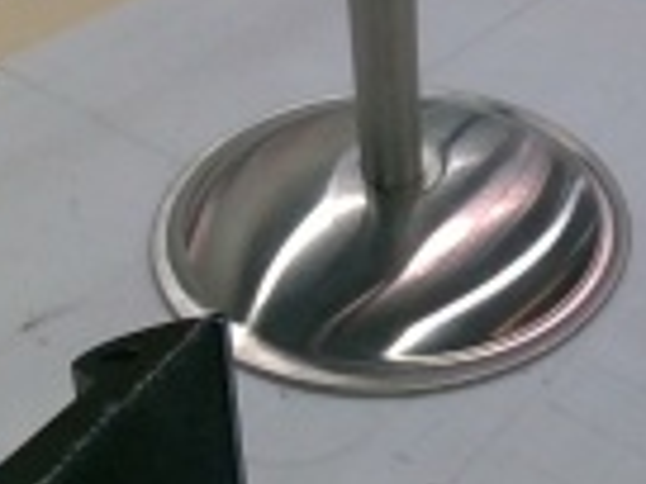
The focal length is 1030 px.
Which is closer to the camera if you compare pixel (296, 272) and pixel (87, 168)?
The nearer to the camera, of pixel (296, 272) and pixel (87, 168), is pixel (296, 272).
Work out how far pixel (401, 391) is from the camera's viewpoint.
Pixel (401, 391) sits 10.8 in from the camera.
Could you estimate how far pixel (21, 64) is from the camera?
From the viewpoint of this photo, pixel (21, 64) is 16.6 in away.
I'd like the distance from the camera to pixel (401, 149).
The z-distance from the camera to pixel (401, 149) is 12.6 in.
